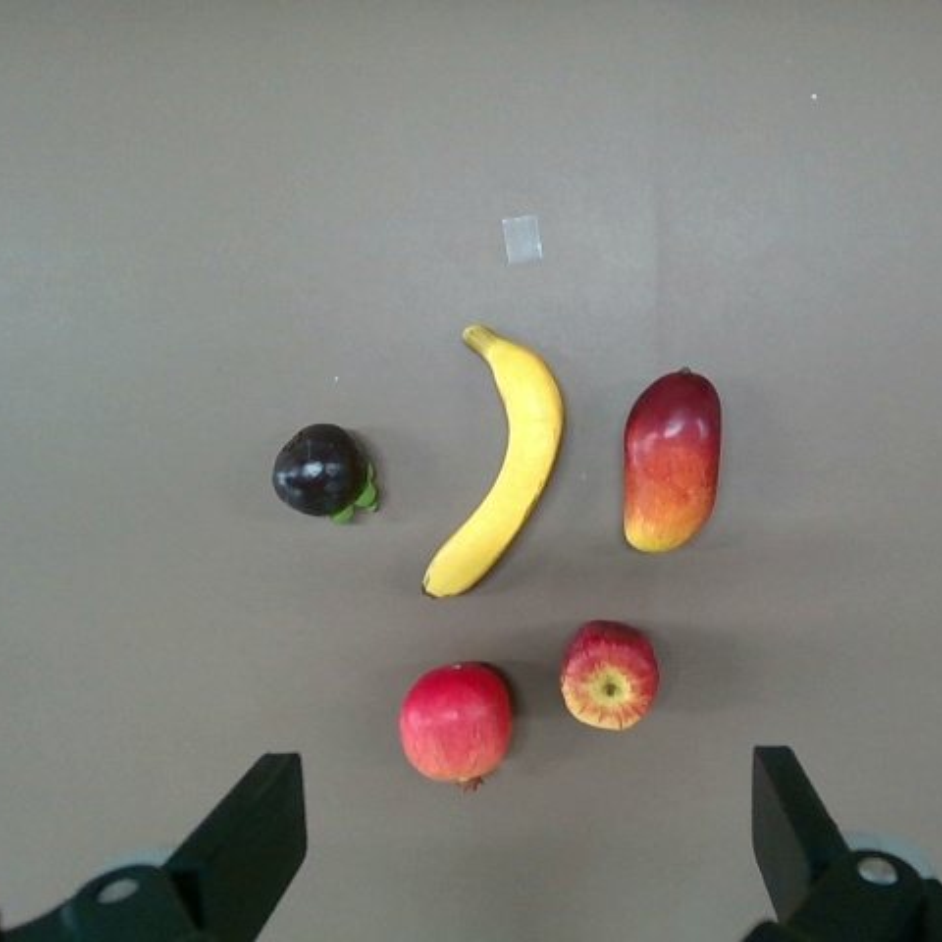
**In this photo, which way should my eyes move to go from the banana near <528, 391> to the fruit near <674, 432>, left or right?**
Right

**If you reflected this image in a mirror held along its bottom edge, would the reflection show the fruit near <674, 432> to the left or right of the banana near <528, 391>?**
Right

